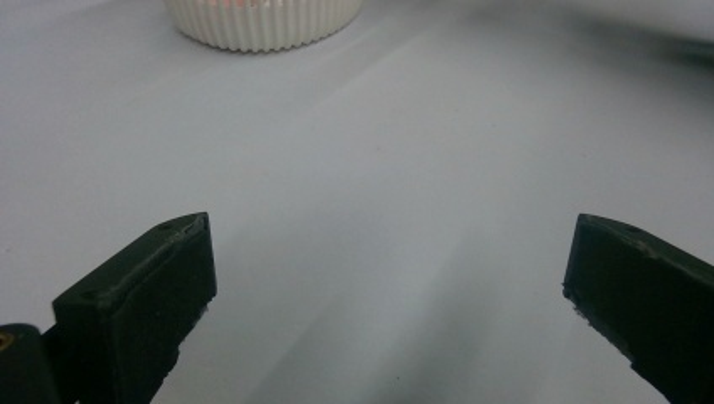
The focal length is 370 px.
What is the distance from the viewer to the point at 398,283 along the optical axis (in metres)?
0.148

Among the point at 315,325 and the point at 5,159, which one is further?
the point at 5,159

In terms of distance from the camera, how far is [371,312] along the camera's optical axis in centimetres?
14.0

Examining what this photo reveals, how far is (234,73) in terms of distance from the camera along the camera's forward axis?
0.228m

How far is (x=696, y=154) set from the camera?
0.212m

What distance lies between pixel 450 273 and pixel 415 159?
0.218 ft

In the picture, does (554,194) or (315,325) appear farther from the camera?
(554,194)

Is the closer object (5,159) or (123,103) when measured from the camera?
(5,159)

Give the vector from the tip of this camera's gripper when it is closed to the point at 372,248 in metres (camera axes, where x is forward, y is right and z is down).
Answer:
(0.044, -0.003, 0.012)

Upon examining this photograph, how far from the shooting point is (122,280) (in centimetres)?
6.1

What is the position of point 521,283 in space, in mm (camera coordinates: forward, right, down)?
(153, 69, 34)

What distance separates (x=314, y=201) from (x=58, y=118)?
0.148 m

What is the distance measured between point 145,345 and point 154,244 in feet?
0.063

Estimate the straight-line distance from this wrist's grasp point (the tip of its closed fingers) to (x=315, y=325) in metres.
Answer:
0.051

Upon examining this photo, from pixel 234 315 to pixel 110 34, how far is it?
227 millimetres

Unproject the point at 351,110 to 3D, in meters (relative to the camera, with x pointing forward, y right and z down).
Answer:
(0.213, -0.004, -0.054)

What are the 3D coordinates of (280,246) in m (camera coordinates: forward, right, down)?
(0.155, -0.033, 0.019)

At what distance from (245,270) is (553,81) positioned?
233 mm

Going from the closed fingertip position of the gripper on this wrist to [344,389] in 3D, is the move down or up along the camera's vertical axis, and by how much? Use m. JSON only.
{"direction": "down", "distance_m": 0.056}

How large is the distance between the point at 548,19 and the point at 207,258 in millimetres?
339

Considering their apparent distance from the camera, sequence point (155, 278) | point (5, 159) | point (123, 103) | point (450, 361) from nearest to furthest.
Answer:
point (155, 278) → point (450, 361) → point (5, 159) → point (123, 103)

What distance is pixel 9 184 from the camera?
0.165 metres

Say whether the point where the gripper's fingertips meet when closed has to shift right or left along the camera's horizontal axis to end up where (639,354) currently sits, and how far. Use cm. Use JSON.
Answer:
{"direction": "right", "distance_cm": 4.5}

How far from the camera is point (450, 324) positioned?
0.458ft

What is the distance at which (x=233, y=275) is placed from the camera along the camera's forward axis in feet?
0.478

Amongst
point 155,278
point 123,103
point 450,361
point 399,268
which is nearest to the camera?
point 155,278

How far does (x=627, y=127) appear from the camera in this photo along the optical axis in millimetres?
223
